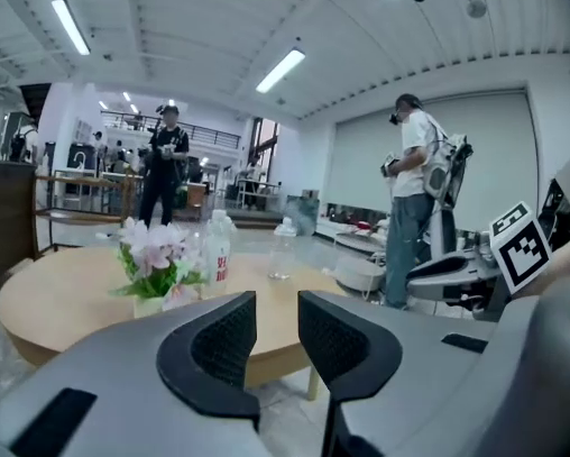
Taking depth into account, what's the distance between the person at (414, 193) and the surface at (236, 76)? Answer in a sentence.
The distance from the person at (414, 193) to the surface at (236, 76) is 11.3 feet.
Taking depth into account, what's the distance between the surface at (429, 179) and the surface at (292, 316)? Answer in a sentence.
The distance from the surface at (429, 179) to the surface at (292, 316) is 3.7 feet.
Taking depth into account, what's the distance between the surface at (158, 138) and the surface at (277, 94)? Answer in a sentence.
The distance from the surface at (158, 138) to the surface at (277, 94) is 8.7 feet.
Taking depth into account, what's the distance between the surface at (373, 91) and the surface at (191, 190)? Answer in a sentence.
The distance from the surface at (373, 91) to the surface at (191, 190) is 12.6 feet.
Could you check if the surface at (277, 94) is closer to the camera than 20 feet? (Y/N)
Y
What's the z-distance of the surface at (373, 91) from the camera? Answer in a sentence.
The camera's distance to the surface at (373, 91) comes out to 7.5 feet.
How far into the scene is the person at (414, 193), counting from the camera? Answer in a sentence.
From the lens, the person at (414, 193) is about 3.0 feet away.
